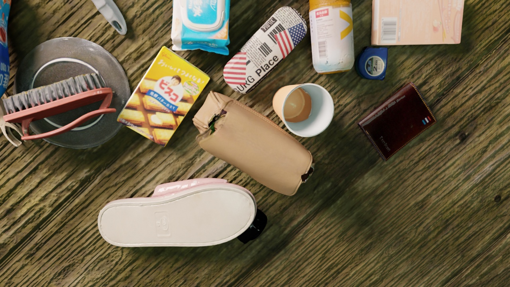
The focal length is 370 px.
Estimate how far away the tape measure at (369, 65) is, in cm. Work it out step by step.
Opposite edges: (371, 45), (371, 79)
Actual size across the view ≈ 5.9 cm
Apparent size = 79 − 45 = 34 px
Distance = focal length × actual size / apparent size = 370 × 5.9 / 34 = 64.2 cm
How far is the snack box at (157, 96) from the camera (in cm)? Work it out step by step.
Opposite edges: (187, 60), (139, 133)
Actual size across the view ≈ 14.1 cm
Apparent size = √((187 − 139)² + (133 − 60)²) = 87 px
Distance = focal length × actual size / apparent size = 370 × 14.1 / 87 = 60.0 cm
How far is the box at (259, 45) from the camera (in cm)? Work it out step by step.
Opposite edges: (300, 13), (230, 87)
Actual size across the view ≈ 16.7 cm
Apparent size = √((300 − 230)² + (87 − 13)²) = 102 px
Distance = focal length × actual size / apparent size = 370 × 16.7 / 102 = 60.6 cm
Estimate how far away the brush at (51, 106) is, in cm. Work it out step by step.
Opposite edges: (4, 120), (111, 89)
Actual size across the view ≈ 16.6 cm
Apparent size = √((111 − 4)² + (120 − 89)²) = 111 px
Distance = focal length × actual size / apparent size = 370 × 16.6 / 111 = 55.3 cm
